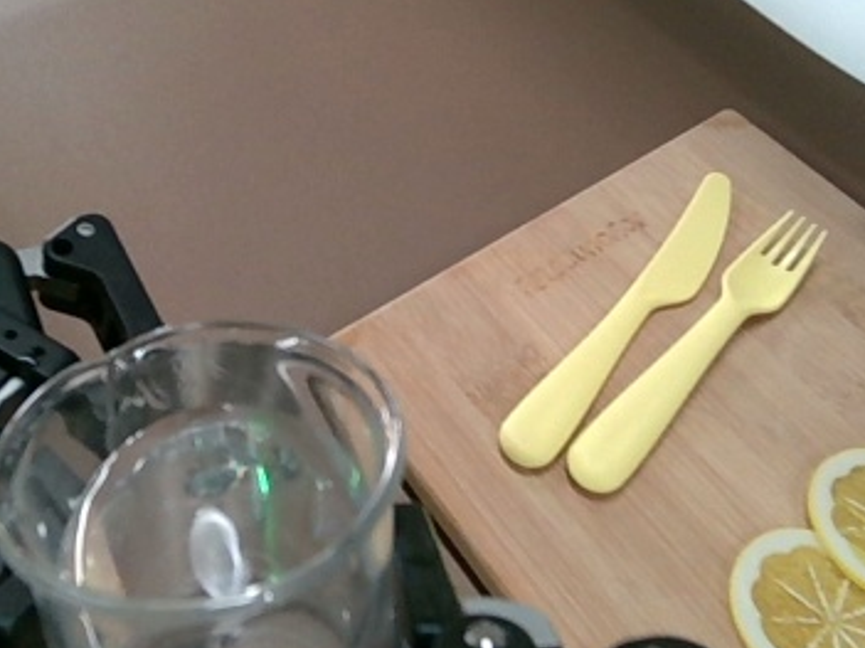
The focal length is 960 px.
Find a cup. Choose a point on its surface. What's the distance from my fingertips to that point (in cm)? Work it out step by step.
Where the fingertips would meet: pixel (256, 553), depth: about 16.4 cm
Cup: pixel (190, 491), depth: about 14.4 cm
Ahead = object depth - fingertip depth = 14.4 - 16.4 = -2.0 cm
Right of the fingertips: about -0.9 cm
Down from the fingertips: about -1.6 cm
Total distance = sqrt(ahead^2 + right^2 + down^2) = sqrt((-2.0)^2 + (-0.9)^2 + (-1.6)^2) = 2.7 cm
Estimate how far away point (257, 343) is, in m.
0.152
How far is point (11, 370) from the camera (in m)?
0.245
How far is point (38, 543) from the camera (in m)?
0.129
